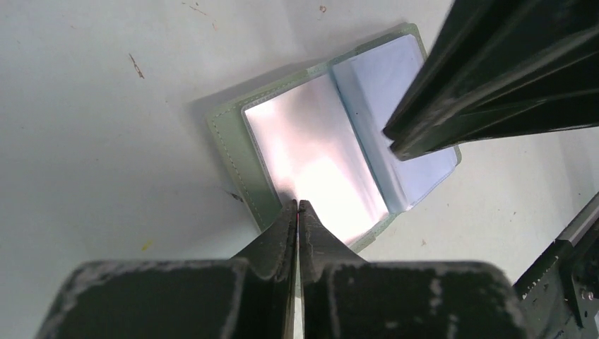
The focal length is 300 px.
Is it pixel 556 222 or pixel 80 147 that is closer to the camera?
pixel 80 147

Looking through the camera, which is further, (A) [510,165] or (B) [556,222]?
(B) [556,222]

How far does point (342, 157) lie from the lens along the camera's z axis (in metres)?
0.170

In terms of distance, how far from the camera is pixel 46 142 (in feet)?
0.363

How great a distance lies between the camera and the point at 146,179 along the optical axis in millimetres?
126

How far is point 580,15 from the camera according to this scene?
0.220ft

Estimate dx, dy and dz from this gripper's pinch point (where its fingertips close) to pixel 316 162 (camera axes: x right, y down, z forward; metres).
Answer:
(0.010, -0.022, 0.013)

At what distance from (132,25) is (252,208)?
0.310 ft

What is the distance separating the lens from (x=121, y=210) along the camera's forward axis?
0.122m

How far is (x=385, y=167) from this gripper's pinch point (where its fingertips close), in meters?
0.059

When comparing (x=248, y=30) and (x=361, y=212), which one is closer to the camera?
(x=248, y=30)

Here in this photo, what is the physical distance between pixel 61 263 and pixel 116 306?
109 millimetres

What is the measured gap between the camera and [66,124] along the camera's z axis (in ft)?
0.373

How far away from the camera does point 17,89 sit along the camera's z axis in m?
0.107

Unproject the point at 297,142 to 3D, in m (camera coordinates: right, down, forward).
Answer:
(-0.002, -0.015, 0.158)

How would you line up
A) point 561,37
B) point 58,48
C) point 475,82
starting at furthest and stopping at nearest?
point 58,48 → point 475,82 → point 561,37

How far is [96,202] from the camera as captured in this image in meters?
0.118

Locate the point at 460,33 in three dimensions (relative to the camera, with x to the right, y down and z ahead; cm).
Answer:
(5.0, -4.3, 9.5)

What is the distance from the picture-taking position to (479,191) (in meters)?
0.239

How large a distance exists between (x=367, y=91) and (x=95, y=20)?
0.128 m

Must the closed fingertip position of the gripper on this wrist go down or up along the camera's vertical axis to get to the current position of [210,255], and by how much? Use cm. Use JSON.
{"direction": "down", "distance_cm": 2.1}

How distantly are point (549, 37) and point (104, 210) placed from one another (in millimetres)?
153

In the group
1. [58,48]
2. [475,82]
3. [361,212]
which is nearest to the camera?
[475,82]

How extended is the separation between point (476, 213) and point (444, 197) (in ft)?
0.134

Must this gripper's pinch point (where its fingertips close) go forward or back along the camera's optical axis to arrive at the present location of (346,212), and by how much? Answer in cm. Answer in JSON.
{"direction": "forward", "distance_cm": 2.2}

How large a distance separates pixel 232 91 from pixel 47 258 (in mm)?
99

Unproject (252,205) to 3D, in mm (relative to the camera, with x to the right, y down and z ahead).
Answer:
(-24, 17, 148)
